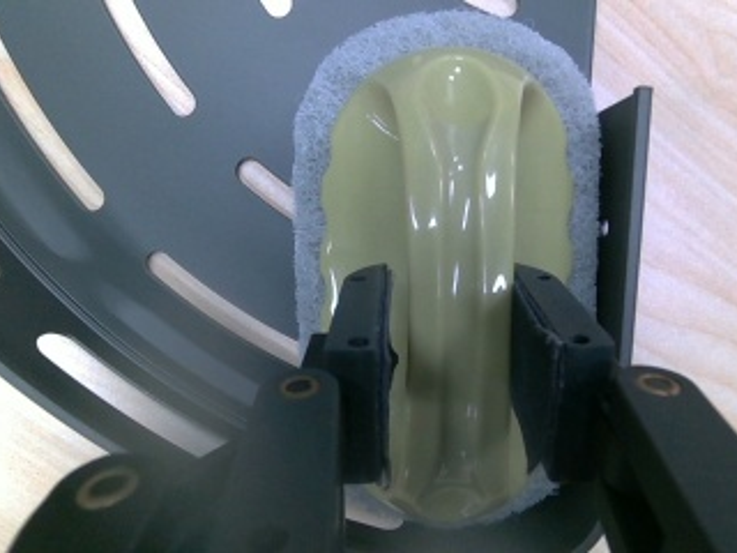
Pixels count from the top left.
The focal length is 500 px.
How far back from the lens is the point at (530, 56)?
Estimated at 4.3 in.
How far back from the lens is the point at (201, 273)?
Estimated at 6.3 in.
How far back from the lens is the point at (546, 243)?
Estimated at 4.2 in.
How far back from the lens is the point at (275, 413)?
Estimated at 2.6 in.
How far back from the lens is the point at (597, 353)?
Estimated at 2.8 in.
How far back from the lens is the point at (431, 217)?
Estimated at 3.6 in.
